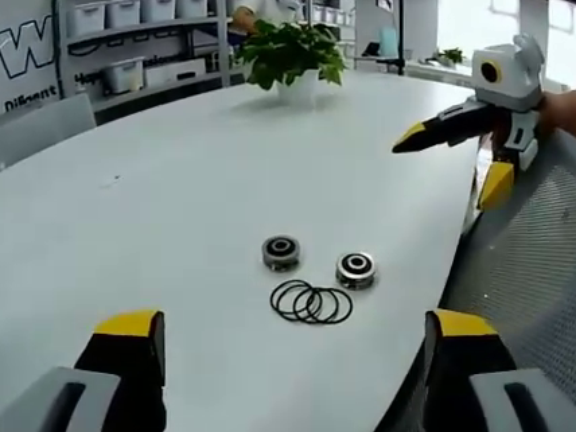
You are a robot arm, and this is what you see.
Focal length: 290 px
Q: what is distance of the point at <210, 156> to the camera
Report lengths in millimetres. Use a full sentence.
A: The point at <210, 156> has a depth from the camera of 577 mm.
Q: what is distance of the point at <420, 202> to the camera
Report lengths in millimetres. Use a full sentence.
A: The point at <420, 202> has a depth from the camera of 404 mm.
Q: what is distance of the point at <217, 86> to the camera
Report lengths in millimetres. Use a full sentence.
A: The point at <217, 86> has a depth from the camera of 2812 mm.
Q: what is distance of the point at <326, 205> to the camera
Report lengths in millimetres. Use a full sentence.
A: The point at <326, 205> has a depth from the camera of 412 mm.
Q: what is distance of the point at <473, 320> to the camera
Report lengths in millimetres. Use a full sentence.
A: The point at <473, 320> has a depth from the camera of 92 mm.
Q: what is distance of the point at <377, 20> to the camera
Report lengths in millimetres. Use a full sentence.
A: The point at <377, 20> has a depth from the camera of 4255 mm.
